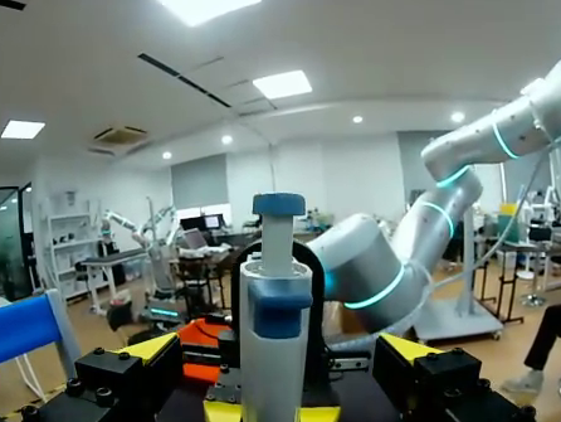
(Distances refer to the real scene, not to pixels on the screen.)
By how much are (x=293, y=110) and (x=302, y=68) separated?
106.9 centimetres

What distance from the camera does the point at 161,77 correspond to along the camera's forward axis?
234.9 cm

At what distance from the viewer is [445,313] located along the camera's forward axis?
1.966m

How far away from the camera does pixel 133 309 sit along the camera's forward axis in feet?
8.954

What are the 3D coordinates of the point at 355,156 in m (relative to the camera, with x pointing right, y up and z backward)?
(1.487, 1.100, -5.139)

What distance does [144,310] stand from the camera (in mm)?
2658

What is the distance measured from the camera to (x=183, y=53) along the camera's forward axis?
2028 millimetres

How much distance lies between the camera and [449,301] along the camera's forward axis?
2190 mm

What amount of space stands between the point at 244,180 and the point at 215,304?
3285 millimetres

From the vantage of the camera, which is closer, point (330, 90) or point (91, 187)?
point (330, 90)

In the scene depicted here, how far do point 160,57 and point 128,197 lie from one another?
397.0 cm

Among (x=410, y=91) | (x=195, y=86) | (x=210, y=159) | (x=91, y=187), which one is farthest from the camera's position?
(x=210, y=159)

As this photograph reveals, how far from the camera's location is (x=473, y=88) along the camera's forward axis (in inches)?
106.05

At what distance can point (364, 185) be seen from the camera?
511.4 centimetres

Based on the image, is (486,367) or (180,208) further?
(180,208)

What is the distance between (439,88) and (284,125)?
254.5 centimetres

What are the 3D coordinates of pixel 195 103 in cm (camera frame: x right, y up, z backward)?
(-110.2, 143.6, -321.6)

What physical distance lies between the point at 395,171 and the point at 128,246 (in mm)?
5624

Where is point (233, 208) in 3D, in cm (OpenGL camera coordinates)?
(-104.2, 6.2, -587.7)

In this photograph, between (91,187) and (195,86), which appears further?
(91,187)

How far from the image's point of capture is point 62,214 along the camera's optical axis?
11.406 feet

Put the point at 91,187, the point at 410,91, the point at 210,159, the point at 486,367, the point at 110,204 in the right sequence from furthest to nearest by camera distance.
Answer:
the point at 210,159, the point at 110,204, the point at 91,187, the point at 410,91, the point at 486,367

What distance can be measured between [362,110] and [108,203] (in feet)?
16.151
